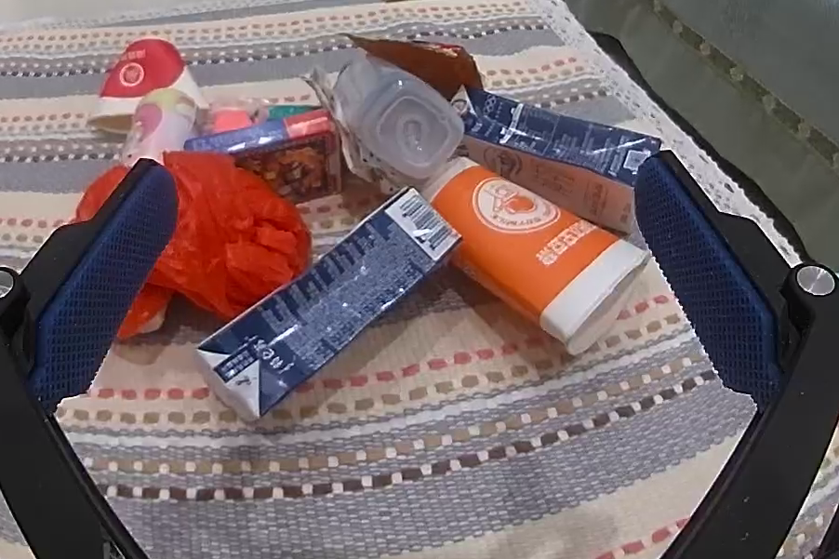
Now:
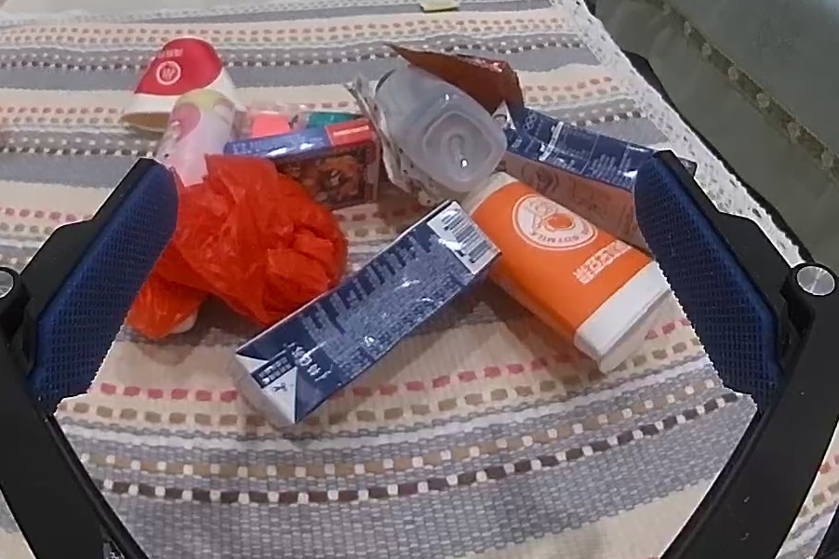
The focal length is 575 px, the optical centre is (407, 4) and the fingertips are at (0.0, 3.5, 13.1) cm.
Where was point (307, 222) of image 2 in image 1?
[267, 215]
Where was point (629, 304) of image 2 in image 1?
[595, 283]
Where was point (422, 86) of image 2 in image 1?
[378, 75]
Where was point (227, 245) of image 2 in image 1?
[186, 240]
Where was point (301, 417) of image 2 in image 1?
[266, 410]
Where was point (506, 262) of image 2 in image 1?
[467, 247]
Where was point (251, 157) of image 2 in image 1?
[210, 153]
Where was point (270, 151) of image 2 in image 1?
[230, 146]
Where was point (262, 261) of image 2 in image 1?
[222, 255]
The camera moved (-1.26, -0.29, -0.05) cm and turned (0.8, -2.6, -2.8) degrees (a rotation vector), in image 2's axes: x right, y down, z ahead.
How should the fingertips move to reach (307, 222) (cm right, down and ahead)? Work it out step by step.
In image 1: (267, 215)
Lens distortion: too large to triangulate
Estimated depth ≈ 26.5 cm
Right of the camera ≈ -4.9 cm
Down from the camera ≈ 10.8 cm
From the fingertips = (right, down, depth) - fingertips = (-4.9, 10.8, 26.5) - (0.0, 3.5, 13.1) = (-4.9, 7.3, 13.4) cm
Would the fingertips close on that exact spot? no
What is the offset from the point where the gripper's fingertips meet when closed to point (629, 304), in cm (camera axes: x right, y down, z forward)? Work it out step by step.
In image 1: (595, 283)
Lens distortion: too large to triangulate
Estimated depth ≈ 21.4 cm
Right of the camera ≈ 9.8 cm
Down from the camera ≈ 13.2 cm
From the fingertips = (right, down, depth) - fingertips = (9.8, 13.2, 21.4) - (0.0, 3.5, 13.1) = (9.8, 9.7, 8.3) cm
Would the fingertips close on that exact spot? no
